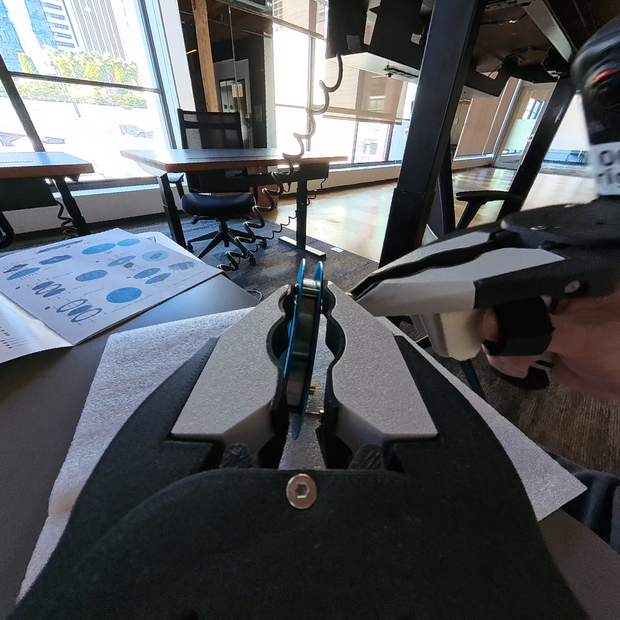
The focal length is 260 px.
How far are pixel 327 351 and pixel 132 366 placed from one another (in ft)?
0.614

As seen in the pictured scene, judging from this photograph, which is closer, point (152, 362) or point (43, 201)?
point (152, 362)

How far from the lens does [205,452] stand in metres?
0.060

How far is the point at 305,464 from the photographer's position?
0.176m

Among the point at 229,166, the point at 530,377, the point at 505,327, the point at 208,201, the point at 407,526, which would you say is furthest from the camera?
the point at 208,201

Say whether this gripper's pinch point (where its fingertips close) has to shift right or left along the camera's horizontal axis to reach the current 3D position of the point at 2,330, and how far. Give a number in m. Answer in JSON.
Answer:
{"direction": "left", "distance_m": 0.311}

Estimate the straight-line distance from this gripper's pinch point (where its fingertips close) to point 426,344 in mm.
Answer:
1079

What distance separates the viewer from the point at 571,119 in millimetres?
4270

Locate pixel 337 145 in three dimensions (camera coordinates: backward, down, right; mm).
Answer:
(-4625, -2931, 491)

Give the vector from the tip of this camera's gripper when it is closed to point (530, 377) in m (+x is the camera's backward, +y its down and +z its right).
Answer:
(-0.025, 0.061, 0.151)

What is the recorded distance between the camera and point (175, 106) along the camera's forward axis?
265.9 cm

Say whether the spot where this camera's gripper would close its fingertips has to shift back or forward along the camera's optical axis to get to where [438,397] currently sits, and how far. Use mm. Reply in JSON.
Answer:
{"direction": "back", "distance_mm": 80}

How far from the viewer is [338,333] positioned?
9.9 centimetres

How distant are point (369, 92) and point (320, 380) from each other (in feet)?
18.748

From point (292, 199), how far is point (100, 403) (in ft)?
13.769

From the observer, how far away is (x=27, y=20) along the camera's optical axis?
201.9cm

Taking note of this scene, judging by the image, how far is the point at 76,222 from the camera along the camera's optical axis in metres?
1.231

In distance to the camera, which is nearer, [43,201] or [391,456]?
[391,456]

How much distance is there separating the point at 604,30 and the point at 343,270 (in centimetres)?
197.2

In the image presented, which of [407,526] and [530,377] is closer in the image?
[407,526]

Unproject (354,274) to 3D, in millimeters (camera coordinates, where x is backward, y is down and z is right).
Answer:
(-1996, -271, 338)

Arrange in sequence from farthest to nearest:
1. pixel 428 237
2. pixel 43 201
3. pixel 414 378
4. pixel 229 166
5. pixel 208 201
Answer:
pixel 208 201 > pixel 229 166 > pixel 43 201 > pixel 428 237 > pixel 414 378

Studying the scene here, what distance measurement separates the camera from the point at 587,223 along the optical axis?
0.132m

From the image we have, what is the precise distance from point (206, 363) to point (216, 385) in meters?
0.011

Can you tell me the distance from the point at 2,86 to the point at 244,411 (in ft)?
11.799

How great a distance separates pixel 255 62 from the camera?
266.3 centimetres

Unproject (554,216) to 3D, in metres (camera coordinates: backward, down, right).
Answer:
(-0.151, -0.054, 0.142)
